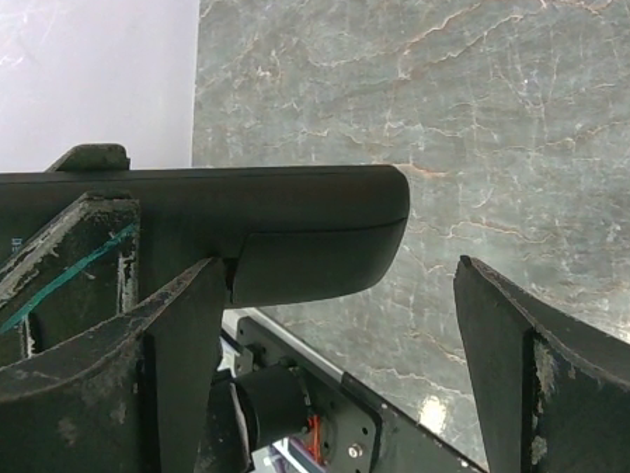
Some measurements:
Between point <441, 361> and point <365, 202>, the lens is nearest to point <365, 202>.
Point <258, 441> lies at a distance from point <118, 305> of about 34.4cm.
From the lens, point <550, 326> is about 9.5cm away.
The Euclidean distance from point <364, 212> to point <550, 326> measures 7.9cm.
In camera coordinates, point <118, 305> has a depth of 13.9cm.
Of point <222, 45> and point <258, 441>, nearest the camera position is point <258, 441>.
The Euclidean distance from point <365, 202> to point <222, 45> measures 43.5cm.
